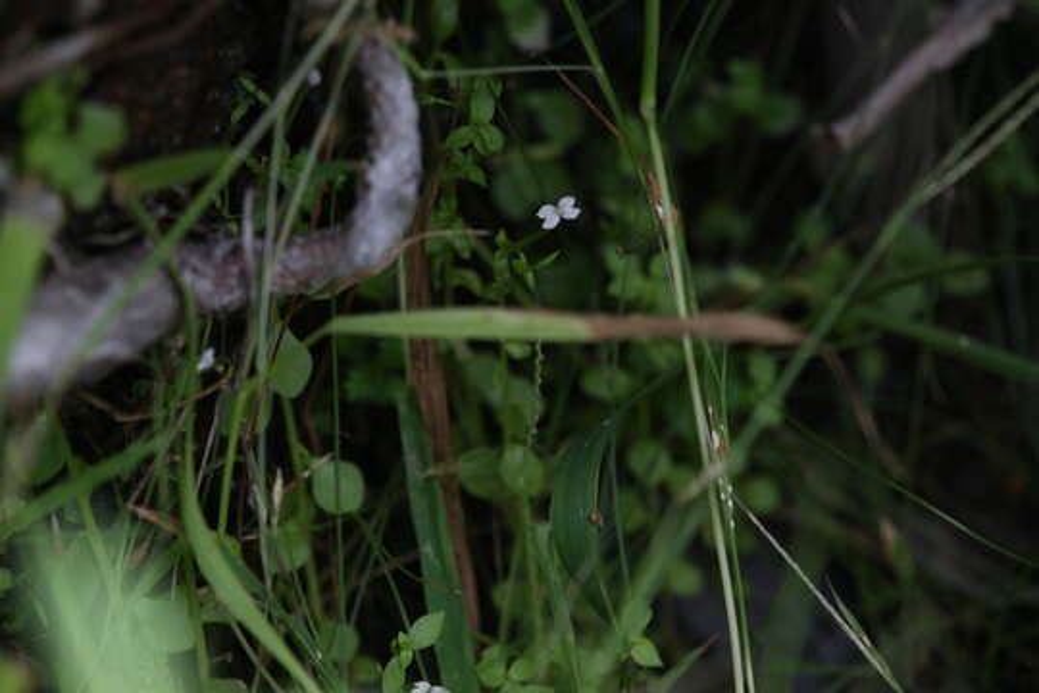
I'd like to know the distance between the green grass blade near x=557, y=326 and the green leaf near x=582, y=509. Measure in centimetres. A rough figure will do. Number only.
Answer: 8
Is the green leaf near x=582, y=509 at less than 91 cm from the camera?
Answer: Yes.
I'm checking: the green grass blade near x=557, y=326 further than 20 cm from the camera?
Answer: Yes.
